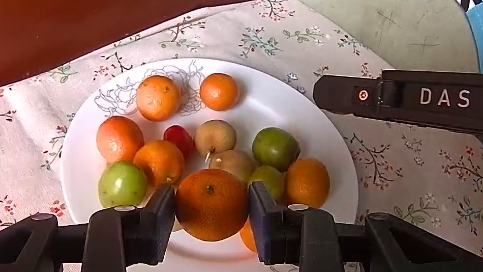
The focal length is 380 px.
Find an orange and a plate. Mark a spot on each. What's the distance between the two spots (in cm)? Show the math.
Orange: pixel (209, 199), depth ≈ 13.8 cm
Plate: pixel (195, 266), depth ≈ 19.9 cm
Gap across the image ≈ 5.7 cm
Depth gap = 19.9 − 13.8 = 6.1 cm
Distance = √(gap across the image² + depth gap²) = √(5.7² + 6.1²) = 8.3 cm
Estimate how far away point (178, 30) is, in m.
0.365
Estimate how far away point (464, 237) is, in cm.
24.1
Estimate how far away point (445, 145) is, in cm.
31.1
